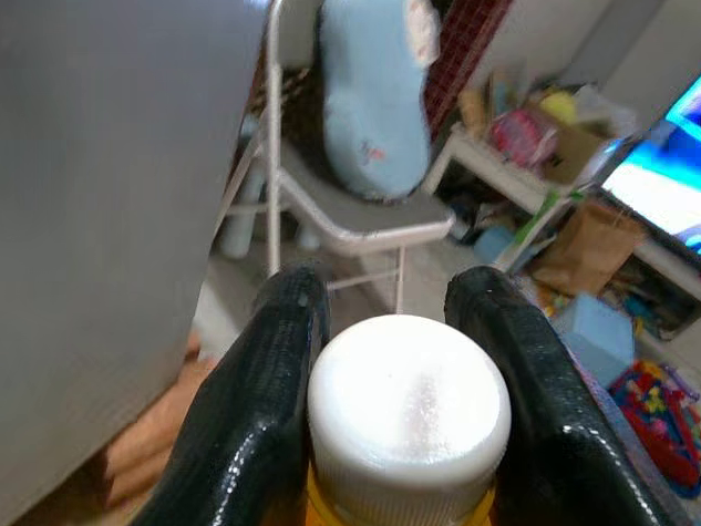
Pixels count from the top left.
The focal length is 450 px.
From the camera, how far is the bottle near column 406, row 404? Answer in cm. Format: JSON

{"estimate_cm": 6.2}

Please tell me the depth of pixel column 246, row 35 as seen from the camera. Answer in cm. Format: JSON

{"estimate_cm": 38.3}

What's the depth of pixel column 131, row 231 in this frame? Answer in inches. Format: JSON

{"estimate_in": 17.0}

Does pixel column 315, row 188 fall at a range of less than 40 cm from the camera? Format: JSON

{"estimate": false}

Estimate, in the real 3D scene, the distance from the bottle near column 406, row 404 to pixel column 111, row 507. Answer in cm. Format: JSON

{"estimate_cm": 90.2}

